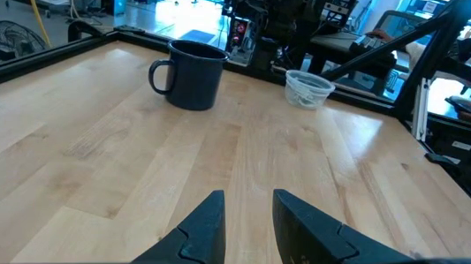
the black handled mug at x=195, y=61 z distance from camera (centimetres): 43.1
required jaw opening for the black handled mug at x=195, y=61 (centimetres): 10.9
